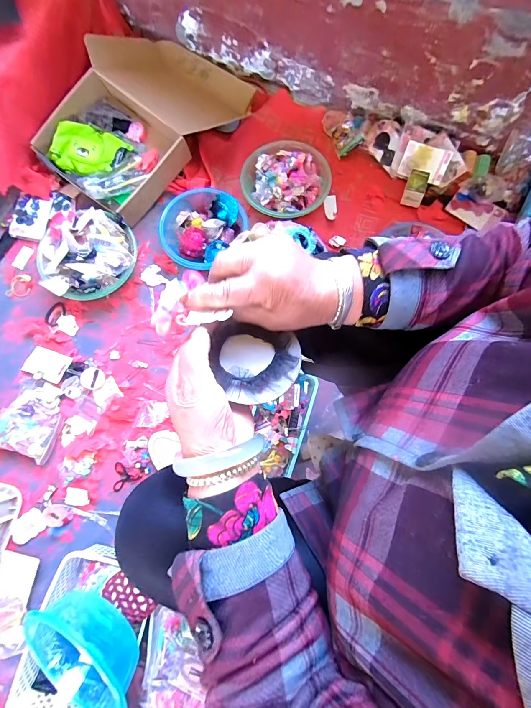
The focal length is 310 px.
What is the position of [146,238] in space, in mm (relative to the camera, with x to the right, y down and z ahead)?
(-335, -323, 881)

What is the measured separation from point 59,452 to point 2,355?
28.7 cm

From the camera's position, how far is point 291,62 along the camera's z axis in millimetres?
912

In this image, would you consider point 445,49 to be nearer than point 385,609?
No

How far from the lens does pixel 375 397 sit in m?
0.347

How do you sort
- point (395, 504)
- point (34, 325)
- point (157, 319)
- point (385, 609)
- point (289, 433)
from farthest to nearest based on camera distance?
point (34, 325) > point (289, 433) > point (157, 319) > point (395, 504) > point (385, 609)

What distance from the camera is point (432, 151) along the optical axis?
884 mm

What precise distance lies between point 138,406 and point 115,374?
0.102 metres

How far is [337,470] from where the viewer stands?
352 mm

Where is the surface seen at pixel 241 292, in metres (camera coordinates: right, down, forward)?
(-0.019, -0.049, 0.251)

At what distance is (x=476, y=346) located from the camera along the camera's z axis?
0.228 meters

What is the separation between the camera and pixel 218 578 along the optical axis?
0.219 metres

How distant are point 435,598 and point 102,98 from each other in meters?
1.273

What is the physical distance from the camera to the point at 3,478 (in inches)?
28.47

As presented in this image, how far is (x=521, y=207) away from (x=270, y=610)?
115.7cm

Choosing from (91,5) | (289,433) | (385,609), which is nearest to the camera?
(385,609)

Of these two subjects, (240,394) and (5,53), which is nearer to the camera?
(240,394)

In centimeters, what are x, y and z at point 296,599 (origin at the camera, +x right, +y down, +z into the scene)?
(2.3, 18.3, 23.4)

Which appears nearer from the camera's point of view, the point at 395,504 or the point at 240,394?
the point at 395,504

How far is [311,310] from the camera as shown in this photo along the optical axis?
264mm

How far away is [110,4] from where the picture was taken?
93.2cm

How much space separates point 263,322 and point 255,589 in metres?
0.201
